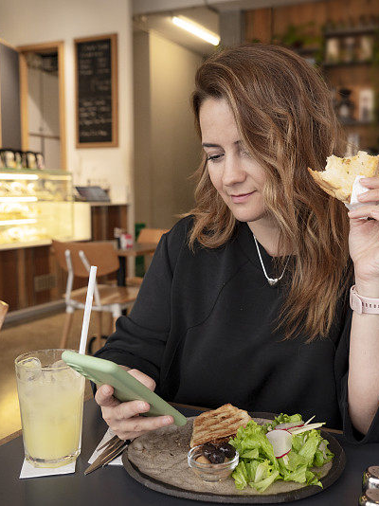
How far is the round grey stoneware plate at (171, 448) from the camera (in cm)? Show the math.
Edges: (124, 451), (341, 475)
Physical span ≈ 28.5 cm
Span in the image = √((341 - 124)² + (475 - 451)²) = 218 px
Focal length ≈ 530 px
Distance from the camera = focal length × physical span / span in the image = 530 × 28.5 / 218 = 69.3 cm
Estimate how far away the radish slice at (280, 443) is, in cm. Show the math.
Edges: (279, 429), (279, 458)
Physical span ≈ 3.9 cm
Span in the image = 458 - 429 = 29 px
Distance from the camera = focal length × physical span / span in the image = 530 × 3.9 / 29 = 71.3 cm
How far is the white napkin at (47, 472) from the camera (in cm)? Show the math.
Edges: (21, 469), (75, 471)
Physical span ≈ 7.5 cm
Span in the image = √((75 - 21)² + (471 - 469)²) = 54 px
Distance from the camera = focal length × physical span / span in the image = 530 × 7.5 / 54 = 73.6 cm
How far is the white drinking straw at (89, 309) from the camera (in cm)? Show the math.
Edges: (95, 265), (81, 354)
Physical span ≈ 13.3 cm
Span in the image = √((95 - 81)² + (354 - 265)²) = 90 px
Distance from the camera = focal length × physical span / span in the image = 530 × 13.3 / 90 = 78.3 cm
